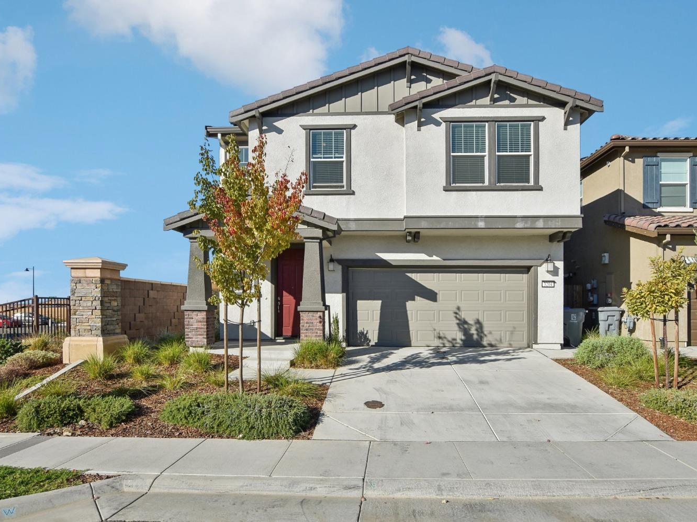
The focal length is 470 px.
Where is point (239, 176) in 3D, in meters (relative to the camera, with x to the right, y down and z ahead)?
(-1.69, -1.31, 7.29)

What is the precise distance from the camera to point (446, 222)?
1155 centimetres

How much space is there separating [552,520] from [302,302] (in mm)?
7314

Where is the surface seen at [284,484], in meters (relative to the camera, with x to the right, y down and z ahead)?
(-0.66, 2.32, 4.87)

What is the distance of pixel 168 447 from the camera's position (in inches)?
234

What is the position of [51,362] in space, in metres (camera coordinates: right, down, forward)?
(-6.54, 2.24, 10.50)

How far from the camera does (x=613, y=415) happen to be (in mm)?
7089

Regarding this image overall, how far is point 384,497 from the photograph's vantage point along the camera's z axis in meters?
4.71

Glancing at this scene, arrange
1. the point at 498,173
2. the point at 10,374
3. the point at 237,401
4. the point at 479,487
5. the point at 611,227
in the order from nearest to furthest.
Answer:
1. the point at 479,487
2. the point at 237,401
3. the point at 10,374
4. the point at 498,173
5. the point at 611,227

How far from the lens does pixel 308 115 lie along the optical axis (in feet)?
41.0

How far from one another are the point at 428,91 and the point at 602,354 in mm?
7336

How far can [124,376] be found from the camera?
9.30m

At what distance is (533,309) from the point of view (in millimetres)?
12210

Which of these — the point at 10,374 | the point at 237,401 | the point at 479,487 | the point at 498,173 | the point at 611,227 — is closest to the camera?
the point at 479,487

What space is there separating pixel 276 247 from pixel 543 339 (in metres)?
8.18

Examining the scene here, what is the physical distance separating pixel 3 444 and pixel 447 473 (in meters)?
5.75

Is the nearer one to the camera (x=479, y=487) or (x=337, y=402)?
(x=479, y=487)

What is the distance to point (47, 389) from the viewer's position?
7.85 metres

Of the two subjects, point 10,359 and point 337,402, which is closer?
point 337,402

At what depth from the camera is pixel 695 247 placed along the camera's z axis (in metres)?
12.2

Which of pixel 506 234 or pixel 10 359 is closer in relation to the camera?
pixel 10 359

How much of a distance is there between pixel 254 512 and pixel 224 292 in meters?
3.62

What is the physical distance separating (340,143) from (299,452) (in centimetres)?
862
